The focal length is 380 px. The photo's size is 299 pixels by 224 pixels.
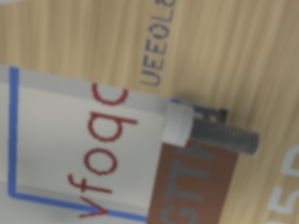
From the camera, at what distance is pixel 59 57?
0.391 ft

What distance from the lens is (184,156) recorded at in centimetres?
12.7

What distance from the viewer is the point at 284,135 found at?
12.0 centimetres

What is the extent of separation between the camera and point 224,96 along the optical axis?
117 millimetres

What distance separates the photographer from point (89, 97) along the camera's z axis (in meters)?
0.123

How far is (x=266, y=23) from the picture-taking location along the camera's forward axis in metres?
0.107

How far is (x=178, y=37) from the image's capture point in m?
0.112

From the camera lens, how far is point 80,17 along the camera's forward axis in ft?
0.373

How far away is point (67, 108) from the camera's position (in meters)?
0.126
